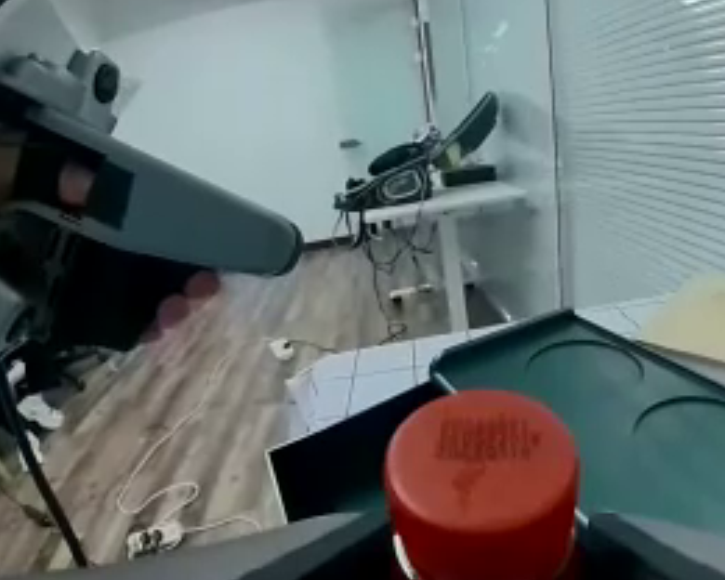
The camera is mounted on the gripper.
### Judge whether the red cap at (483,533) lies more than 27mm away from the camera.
yes

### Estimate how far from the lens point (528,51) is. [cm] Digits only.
123.6

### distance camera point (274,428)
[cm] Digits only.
175.5

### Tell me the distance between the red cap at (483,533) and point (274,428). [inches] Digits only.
71.8

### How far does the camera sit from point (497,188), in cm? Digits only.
164.3

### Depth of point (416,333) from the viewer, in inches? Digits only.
93.1

